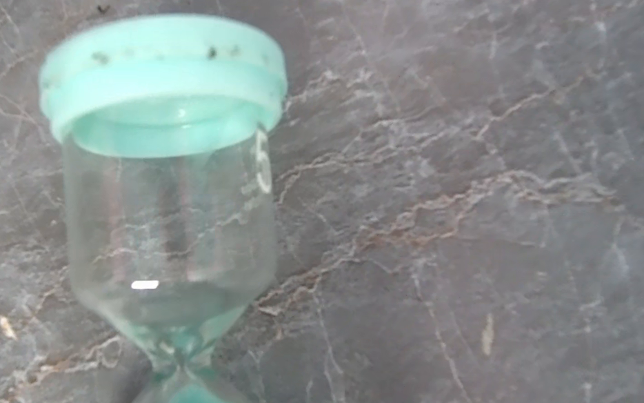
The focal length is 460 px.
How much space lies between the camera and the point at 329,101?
10.8 centimetres

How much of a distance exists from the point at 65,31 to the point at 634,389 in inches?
5.64

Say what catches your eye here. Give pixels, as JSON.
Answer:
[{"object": "hourglass", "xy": [172, 219]}]

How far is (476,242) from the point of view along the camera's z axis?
0.11m

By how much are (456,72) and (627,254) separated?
4.9cm

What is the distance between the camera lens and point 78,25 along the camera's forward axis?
104mm

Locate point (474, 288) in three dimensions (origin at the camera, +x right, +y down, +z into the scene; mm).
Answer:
(30, 17, 107)

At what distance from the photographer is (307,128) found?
0.350ft

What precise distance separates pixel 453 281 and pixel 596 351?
0.03 metres

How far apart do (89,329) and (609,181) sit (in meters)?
0.12

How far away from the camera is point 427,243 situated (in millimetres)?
107

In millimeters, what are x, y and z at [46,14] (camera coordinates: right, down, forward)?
(-67, -43, 103)

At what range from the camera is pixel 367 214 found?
106 mm

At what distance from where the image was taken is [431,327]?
4.13 inches

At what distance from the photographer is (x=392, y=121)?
10.9cm
